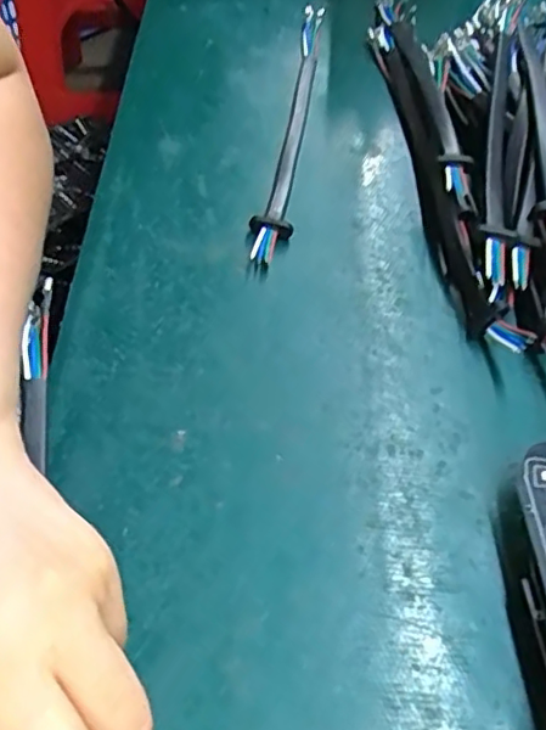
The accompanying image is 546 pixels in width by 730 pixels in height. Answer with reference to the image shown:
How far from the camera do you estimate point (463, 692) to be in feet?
0.741

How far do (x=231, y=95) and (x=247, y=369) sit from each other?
185 millimetres

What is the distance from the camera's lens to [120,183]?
339 millimetres

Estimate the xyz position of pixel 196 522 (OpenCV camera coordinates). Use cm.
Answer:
(-2.8, 5.6, 25.0)

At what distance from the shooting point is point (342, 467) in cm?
26.7

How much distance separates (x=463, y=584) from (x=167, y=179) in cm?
23.0

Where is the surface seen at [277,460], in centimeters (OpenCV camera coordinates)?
(0.2, 3.6, 26.5)

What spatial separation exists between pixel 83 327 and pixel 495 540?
18.3 centimetres

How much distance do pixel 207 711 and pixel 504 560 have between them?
0.114 m

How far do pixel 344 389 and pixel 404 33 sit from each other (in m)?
0.248

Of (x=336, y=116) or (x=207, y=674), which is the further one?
(x=336, y=116)

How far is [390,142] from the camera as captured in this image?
375mm

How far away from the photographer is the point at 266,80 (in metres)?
0.396

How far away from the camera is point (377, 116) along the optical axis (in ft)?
1.279

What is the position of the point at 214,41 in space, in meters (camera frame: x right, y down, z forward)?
(-0.036, -0.198, 0.413)

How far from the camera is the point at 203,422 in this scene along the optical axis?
10.72 inches

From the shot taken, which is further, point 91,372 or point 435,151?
point 435,151

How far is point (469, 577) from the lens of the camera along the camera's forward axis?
24.6 centimetres

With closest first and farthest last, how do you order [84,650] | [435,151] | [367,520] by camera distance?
[84,650] < [367,520] < [435,151]

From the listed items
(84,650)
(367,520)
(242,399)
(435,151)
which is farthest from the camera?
(435,151)

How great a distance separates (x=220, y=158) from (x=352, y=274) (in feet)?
0.322

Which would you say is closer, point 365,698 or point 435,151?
point 365,698

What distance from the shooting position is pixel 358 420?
27.9 centimetres
